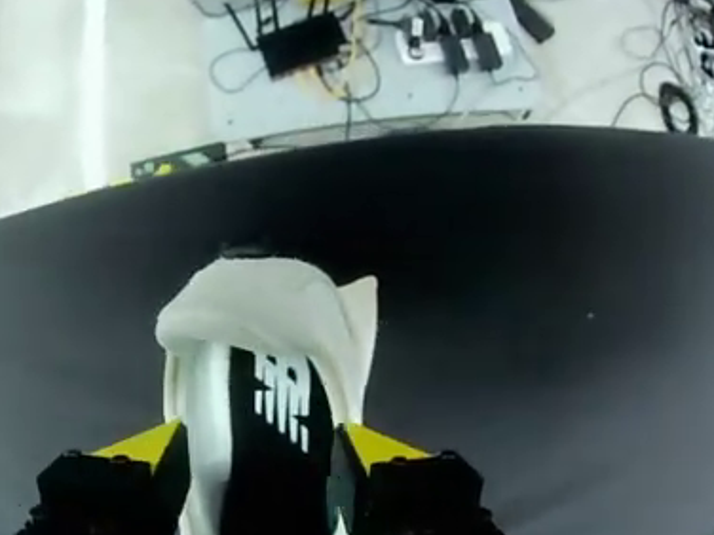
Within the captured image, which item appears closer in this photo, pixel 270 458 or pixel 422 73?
pixel 270 458

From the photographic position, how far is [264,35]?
0.820 metres

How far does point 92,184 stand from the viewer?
98.4 centimetres

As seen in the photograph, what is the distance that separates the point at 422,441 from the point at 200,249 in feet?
0.578

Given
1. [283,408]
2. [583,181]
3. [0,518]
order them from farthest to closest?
[0,518] > [583,181] > [283,408]

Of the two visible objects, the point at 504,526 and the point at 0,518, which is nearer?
the point at 504,526

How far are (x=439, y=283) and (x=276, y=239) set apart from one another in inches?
3.69

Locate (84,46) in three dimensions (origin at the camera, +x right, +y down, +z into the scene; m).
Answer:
(-0.862, -0.769, 0.963)

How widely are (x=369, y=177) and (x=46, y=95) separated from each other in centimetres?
140.2

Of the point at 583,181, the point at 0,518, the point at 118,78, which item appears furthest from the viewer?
the point at 118,78

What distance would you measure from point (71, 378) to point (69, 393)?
14 millimetres

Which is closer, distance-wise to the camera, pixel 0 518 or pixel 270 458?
pixel 270 458

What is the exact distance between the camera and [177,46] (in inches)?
37.44

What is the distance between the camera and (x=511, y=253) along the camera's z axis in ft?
0.710

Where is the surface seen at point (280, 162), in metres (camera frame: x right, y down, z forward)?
(-0.042, -0.059, 0.217)

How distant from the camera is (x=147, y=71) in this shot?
95.9 cm

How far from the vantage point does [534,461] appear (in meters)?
0.225

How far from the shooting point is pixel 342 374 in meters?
0.128

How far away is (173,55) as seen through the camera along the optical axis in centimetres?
95.3

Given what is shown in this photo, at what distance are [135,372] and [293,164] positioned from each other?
0.556ft

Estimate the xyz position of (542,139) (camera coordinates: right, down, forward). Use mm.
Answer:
(113, -74, 212)

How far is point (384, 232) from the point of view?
218 mm

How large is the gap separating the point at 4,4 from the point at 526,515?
7.301 ft
